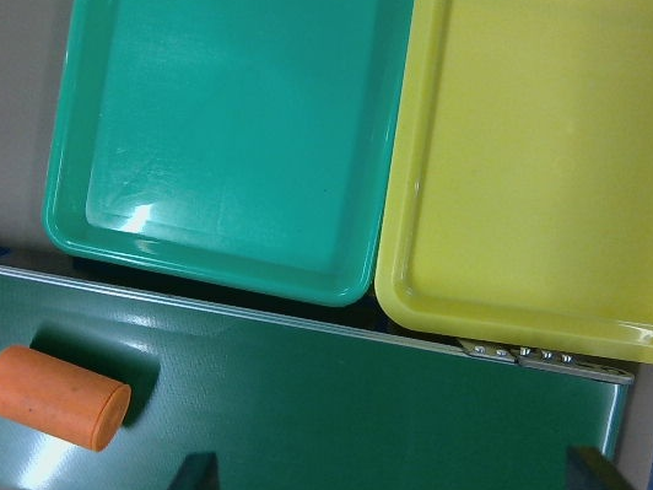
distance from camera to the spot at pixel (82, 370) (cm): 37.8
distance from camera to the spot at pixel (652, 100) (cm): 42.3
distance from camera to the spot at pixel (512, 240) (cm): 43.6
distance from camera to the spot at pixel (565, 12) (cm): 42.3
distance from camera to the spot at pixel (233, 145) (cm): 44.4
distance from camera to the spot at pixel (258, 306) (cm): 44.2
